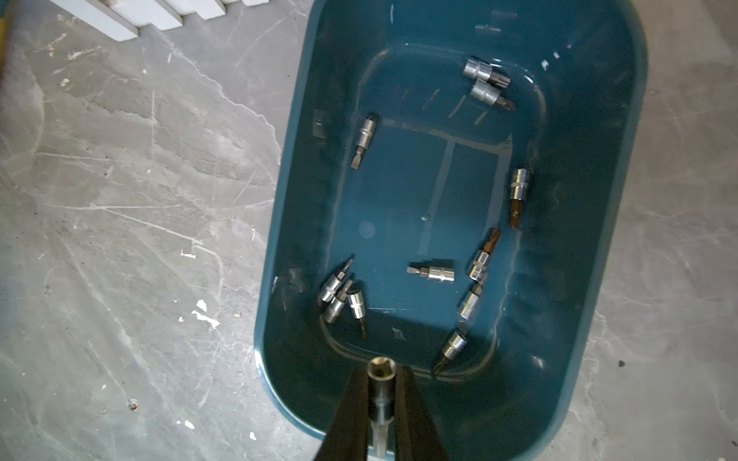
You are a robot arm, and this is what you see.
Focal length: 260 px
Please determine how far apart point [429, 186] and the dark teal storage box located at [279, 279] are.
About 11.8 cm.
Please estimate how far point [379, 44] lies from point [565, 401].
About 22.4 cm.
How far away from the viewer does point [488, 105] sit?
About 18.4 cm.
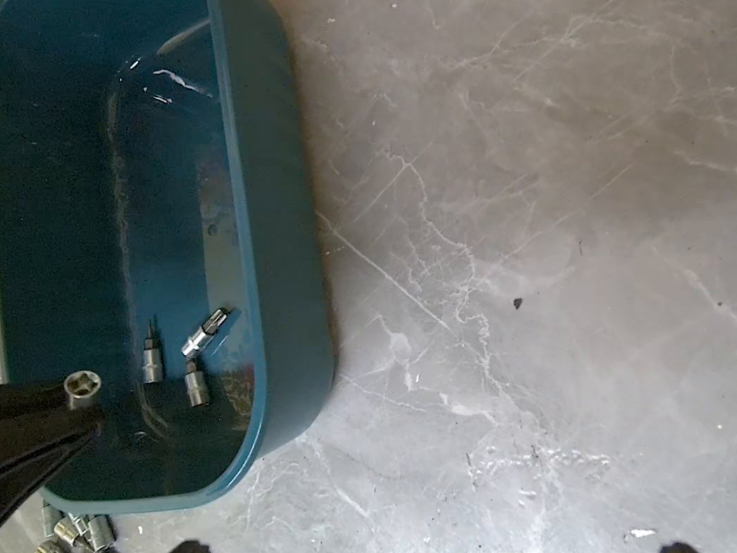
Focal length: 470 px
Please determine how far apart point [271, 397] and point [623, 363] are.
About 14.0 cm.
Please estimate how far point [393, 257] lies from point [351, 536].
About 13.2 cm.
How far away from the viewer does point [21, 363] sit?
About 26.1 cm.
